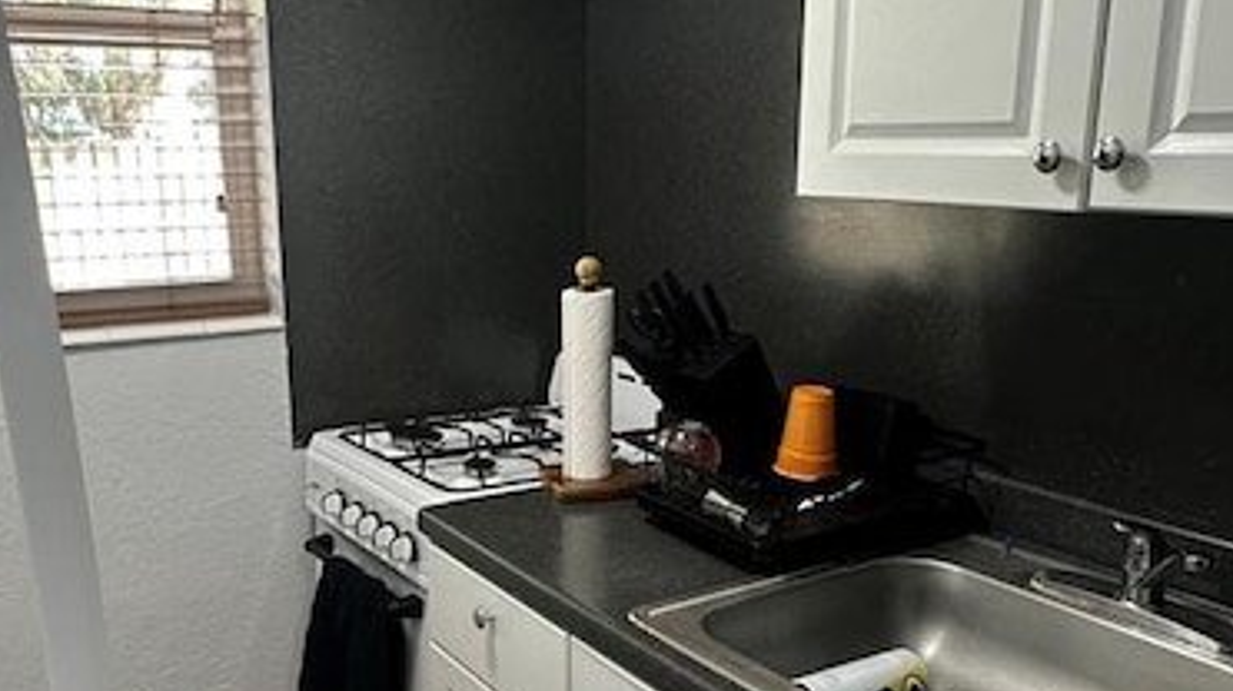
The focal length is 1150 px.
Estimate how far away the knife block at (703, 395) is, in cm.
178.7
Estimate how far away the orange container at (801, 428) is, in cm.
162.8
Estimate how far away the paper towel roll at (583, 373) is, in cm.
179.8
